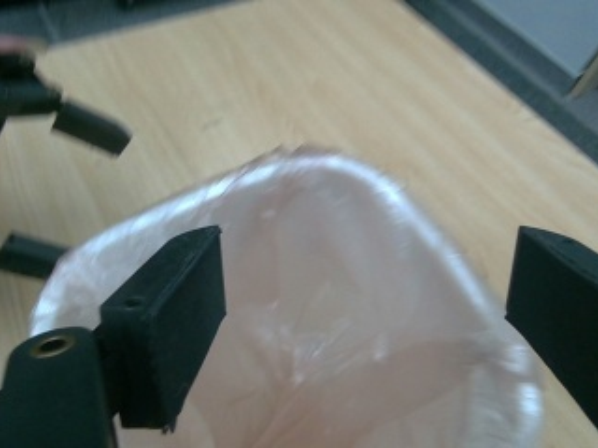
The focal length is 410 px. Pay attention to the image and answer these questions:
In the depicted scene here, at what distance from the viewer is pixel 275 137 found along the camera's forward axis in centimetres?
37.3

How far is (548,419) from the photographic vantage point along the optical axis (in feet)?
0.831

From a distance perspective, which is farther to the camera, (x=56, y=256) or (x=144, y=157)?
(x=144, y=157)

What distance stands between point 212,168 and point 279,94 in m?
0.112

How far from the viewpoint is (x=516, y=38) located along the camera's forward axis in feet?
4.629

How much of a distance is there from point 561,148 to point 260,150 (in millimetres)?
298

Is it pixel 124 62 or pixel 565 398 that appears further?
pixel 124 62

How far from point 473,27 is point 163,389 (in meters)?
1.802

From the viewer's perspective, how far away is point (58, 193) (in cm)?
33.3

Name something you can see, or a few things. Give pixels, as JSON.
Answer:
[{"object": "thin crinkled bag", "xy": [329, 308]}]

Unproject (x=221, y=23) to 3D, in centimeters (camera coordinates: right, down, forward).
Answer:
(-8.6, -22.6, 46.2)

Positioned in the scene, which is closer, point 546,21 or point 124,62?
point 124,62

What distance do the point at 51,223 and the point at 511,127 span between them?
420 mm

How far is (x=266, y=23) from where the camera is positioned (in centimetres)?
46.7

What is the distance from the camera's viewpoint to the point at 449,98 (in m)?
0.416

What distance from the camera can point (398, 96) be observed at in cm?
41.2

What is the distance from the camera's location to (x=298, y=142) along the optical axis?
1.218 ft

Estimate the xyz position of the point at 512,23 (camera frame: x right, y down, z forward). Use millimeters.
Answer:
(781, -734, 1414)
